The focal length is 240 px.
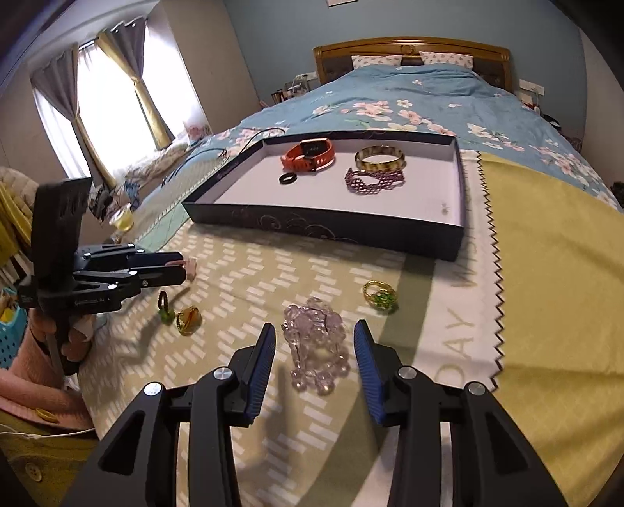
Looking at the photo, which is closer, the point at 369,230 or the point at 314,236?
the point at 369,230

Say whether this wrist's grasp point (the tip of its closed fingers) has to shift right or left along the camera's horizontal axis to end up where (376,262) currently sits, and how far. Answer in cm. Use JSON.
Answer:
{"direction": "right", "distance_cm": 4.4}

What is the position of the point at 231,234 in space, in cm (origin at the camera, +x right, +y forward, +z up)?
(-8.5, 23.8, 3.7)

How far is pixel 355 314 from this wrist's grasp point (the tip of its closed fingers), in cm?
3.1

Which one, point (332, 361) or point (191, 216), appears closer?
point (332, 361)

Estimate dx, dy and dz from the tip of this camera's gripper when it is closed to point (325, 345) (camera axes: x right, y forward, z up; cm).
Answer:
(0.6, 0.6, -0.7)

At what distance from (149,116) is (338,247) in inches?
107.81

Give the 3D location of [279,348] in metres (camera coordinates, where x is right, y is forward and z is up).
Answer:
(-0.021, 0.142, -0.048)

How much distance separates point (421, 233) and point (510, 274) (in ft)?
0.25

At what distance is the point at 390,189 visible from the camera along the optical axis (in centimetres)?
22.3

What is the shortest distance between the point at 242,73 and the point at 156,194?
2.71 metres

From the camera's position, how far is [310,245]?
0.645ft

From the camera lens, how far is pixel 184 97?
5.840 ft

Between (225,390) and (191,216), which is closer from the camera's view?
(225,390)

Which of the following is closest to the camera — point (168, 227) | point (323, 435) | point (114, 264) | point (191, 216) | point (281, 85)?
point (323, 435)

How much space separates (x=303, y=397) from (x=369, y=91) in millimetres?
1161

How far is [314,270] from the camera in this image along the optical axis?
7.00 inches

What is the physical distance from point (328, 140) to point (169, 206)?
283 millimetres

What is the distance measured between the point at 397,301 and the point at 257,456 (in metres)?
0.12

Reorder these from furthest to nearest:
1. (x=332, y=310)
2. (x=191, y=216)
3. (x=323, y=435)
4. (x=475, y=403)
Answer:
(x=191, y=216), (x=332, y=310), (x=323, y=435), (x=475, y=403)

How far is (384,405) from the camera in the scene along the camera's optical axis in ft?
0.22

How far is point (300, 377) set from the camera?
0.415 feet

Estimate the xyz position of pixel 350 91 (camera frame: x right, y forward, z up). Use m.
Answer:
(0.177, 0.892, 0.845)

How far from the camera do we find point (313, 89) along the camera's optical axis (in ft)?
6.59

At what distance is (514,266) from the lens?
0.433 feet

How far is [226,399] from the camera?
0.07 m

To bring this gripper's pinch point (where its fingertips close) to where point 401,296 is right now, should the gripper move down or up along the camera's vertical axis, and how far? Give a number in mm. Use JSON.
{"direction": "up", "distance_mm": 20}
